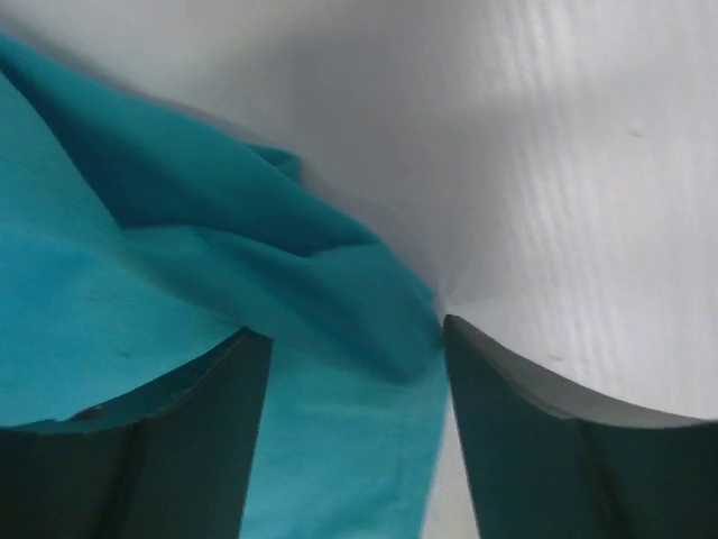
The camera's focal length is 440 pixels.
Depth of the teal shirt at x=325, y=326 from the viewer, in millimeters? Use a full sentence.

Along the camera's viewing axis, the teal shirt at x=325, y=326 is 142 millimeters out.

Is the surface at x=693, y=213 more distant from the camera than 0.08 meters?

Yes

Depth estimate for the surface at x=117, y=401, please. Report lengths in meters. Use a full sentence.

Seen from the camera, the surface at x=117, y=401 lies at a depth of 0.080 meters.

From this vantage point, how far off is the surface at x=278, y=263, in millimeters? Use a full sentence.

In this image, the depth of the surface at x=278, y=263 is roughly 135 millimeters.

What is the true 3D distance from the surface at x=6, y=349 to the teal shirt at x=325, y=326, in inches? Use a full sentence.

The surface at x=6, y=349 and the teal shirt at x=325, y=326 are 4.7 inches apart.

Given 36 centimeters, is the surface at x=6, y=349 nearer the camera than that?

Yes

